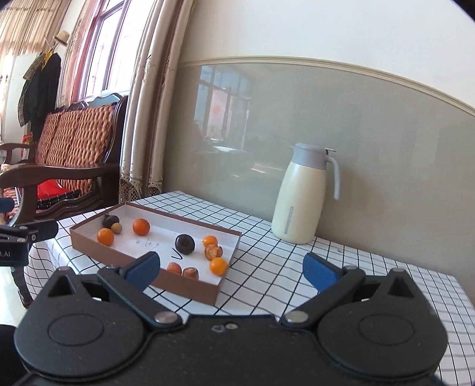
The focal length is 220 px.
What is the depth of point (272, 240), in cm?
60.3
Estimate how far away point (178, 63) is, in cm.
77.3
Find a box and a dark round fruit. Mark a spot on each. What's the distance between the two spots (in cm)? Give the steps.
Box: at (127, 247), depth ≈ 43.9 cm
Dark round fruit: at (183, 243), depth ≈ 45.6 cm
Difference in the image plane ≈ 12.6 cm
Depth difference = 45.6 - 43.9 = 1.7 cm
Straight-line distance = √(difference in the image plane² + depth difference²) = √(12.6² + 1.7²) = 12.7 cm
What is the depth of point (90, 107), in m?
1.080
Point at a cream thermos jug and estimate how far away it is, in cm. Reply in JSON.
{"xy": [300, 197], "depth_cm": 56.5}
